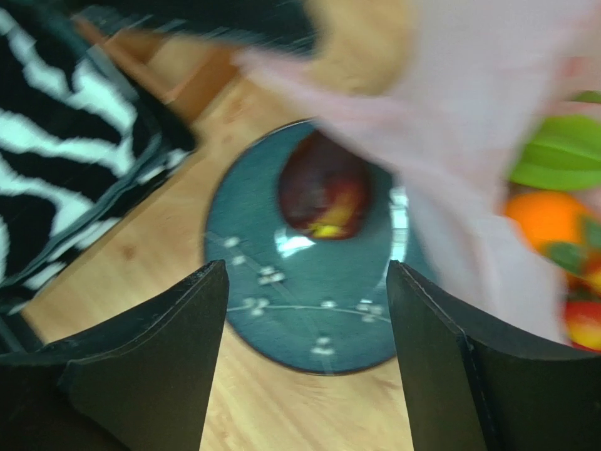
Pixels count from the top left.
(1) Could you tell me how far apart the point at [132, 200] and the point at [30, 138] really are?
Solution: ~11.8 cm
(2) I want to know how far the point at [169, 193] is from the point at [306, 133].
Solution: ~14.5 cm
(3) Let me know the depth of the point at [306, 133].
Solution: ~34.7 cm
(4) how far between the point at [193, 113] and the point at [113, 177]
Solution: ~9.4 cm
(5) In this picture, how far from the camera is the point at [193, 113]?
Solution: ~38.4 cm
